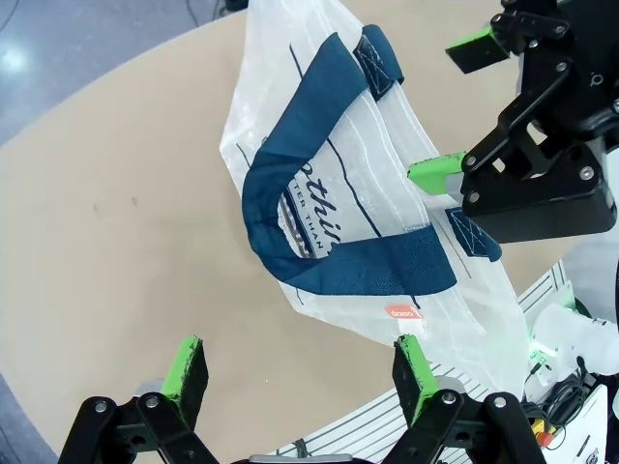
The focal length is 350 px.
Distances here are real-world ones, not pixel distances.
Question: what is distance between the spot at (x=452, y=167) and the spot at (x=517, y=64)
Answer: 57.7 cm

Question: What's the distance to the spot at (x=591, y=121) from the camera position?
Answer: 8.9 cm

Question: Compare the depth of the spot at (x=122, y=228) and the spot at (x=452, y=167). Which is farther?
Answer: the spot at (x=122, y=228)

